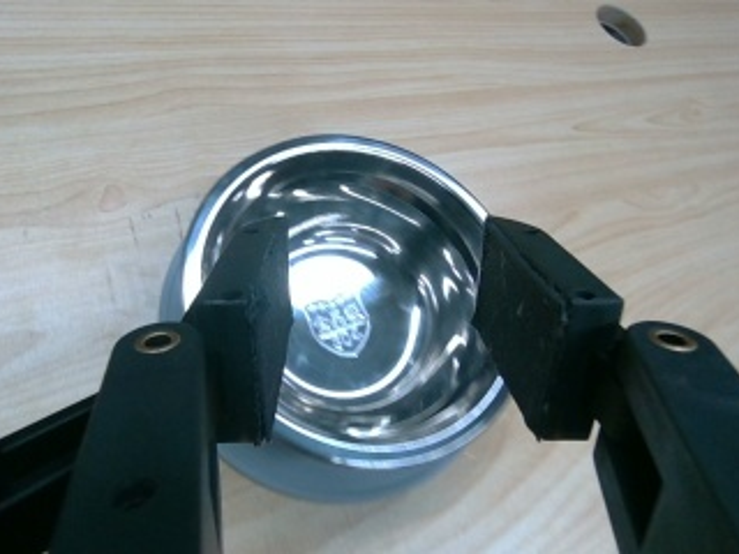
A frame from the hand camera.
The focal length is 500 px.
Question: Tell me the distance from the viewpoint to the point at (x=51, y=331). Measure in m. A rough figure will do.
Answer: Around 0.20 m.

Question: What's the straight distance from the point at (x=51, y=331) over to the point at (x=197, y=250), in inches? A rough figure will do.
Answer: Just about 3 in.

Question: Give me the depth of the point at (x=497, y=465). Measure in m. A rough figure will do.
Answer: Somewhere near 0.23 m.

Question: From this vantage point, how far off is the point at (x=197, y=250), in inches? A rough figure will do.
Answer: That's 7 in.

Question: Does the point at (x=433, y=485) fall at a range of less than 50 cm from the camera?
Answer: yes

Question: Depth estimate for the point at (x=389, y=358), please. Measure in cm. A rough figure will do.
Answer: 23 cm.

